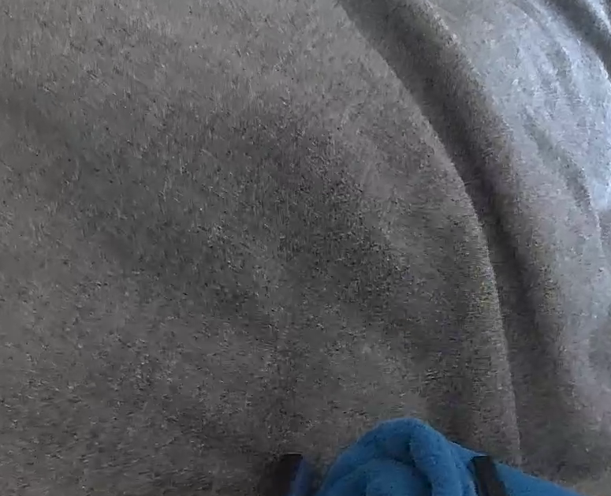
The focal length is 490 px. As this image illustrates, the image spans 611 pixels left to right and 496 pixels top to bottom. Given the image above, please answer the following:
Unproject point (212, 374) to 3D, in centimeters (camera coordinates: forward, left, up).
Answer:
(9.4, 1.9, -2.5)

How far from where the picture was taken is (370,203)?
11.5cm

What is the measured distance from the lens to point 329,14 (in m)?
0.131

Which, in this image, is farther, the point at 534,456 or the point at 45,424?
the point at 534,456

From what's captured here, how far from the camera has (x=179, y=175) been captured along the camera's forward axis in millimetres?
105

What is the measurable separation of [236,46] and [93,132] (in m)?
0.041

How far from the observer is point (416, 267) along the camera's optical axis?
0.374ft

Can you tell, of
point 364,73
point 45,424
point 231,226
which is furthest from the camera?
point 364,73

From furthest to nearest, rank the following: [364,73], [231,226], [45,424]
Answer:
[364,73] → [231,226] → [45,424]

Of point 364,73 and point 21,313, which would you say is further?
point 364,73

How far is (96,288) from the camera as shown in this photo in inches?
3.67

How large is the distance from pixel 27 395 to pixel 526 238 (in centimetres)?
12.8

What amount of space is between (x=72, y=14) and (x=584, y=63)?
0.201 metres

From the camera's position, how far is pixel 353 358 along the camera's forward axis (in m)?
0.104

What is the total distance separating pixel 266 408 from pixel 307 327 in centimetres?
1.9

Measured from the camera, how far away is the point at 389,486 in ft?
0.277

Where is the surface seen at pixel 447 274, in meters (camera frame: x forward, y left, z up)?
(0.116, -0.035, -0.006)

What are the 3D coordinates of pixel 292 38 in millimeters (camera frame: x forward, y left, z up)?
(124, 5, 57)

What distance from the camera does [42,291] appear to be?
0.292 ft

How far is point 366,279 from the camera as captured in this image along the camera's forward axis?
4.33 inches

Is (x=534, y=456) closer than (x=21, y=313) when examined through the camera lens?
No

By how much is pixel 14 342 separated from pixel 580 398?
0.472 ft

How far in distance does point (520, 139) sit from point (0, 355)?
0.149m
